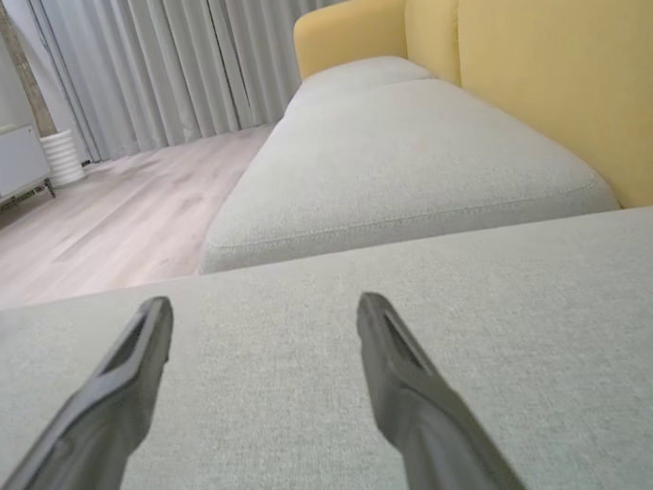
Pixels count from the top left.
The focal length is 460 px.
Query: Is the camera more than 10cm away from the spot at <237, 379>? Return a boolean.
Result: True
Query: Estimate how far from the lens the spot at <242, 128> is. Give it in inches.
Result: About 146.2in from the camera.
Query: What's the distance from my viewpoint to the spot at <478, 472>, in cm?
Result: Looks like 6.4cm.
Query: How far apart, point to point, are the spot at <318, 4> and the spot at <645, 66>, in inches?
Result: Estimated: 126.8in.
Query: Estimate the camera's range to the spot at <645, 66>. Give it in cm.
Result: The depth is 58.2cm.
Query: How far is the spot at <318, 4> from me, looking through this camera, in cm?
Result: Roughly 339.9cm.
